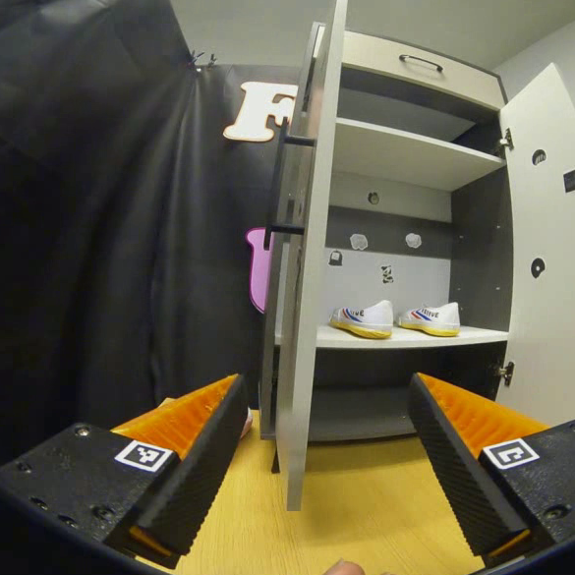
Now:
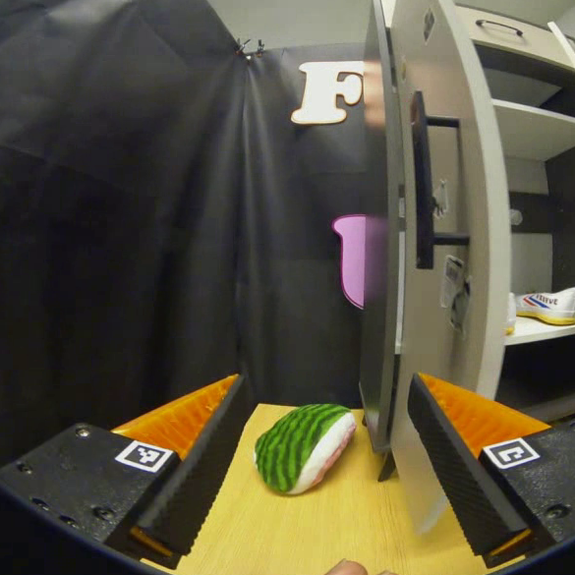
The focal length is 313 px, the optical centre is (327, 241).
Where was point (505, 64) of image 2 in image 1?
[420, 98]
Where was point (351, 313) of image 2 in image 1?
[255, 318]
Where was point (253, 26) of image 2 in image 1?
[212, 39]
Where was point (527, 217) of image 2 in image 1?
[426, 242]
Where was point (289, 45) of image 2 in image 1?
[238, 63]
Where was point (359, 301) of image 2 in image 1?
[262, 307]
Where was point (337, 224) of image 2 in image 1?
[250, 235]
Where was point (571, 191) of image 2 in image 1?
[475, 220]
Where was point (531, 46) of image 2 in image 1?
[448, 82]
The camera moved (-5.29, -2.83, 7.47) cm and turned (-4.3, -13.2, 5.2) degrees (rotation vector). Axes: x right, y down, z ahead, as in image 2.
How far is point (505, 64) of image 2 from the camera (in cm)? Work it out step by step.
In image 1: (420, 98)
Lens distortion: too large to triangulate
Estimated depth ≈ 51.4 cm
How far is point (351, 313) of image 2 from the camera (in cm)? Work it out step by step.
In image 1: (255, 318)
Lens distortion: too large to triangulate
Estimated depth ≈ 90.6 cm
